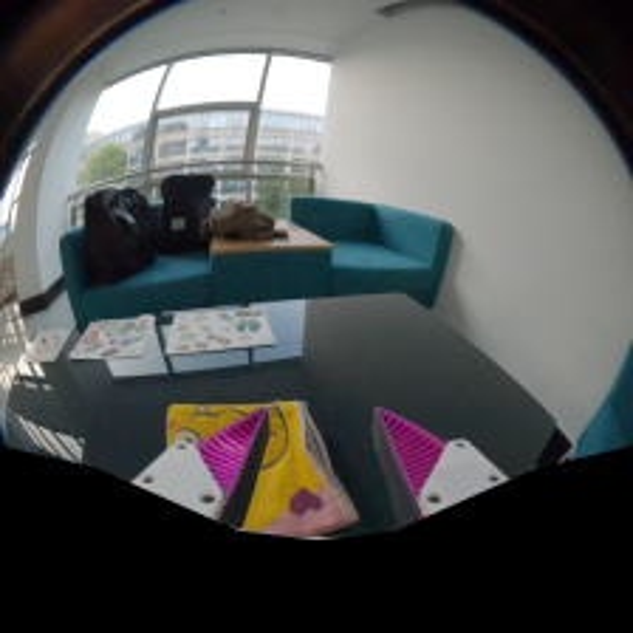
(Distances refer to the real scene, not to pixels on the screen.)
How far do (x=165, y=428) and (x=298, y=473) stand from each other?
0.185 m

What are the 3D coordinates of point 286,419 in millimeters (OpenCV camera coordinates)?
(-36, 124, 276)

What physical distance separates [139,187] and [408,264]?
3023 mm

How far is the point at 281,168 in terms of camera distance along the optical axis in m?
2.540

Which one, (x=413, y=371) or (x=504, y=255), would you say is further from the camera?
(x=504, y=255)

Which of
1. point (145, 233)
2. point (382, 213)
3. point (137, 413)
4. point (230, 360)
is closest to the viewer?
point (137, 413)

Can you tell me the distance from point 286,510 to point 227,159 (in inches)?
123.55

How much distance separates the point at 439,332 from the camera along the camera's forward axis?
1.785 ft

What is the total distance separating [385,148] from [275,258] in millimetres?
1322

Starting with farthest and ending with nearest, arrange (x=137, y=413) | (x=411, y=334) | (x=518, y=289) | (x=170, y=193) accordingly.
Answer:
(x=170, y=193)
(x=518, y=289)
(x=411, y=334)
(x=137, y=413)

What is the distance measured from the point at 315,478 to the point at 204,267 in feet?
2.851

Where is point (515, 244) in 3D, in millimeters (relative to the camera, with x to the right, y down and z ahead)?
(834, -299, 745)

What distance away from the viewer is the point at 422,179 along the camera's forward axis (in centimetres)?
120.1

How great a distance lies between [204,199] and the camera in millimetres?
1098

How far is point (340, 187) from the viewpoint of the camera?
217.1 centimetres

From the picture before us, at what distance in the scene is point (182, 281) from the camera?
2.549 feet

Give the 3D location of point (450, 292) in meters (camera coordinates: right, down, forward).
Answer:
(0.705, -0.123, 1.168)

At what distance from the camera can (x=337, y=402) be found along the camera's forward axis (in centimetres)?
33.8

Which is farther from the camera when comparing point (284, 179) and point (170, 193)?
point (284, 179)

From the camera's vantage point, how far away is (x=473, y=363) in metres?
0.438

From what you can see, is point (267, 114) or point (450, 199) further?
point (267, 114)

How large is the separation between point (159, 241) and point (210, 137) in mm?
2095

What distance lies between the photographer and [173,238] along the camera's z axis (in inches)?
40.83
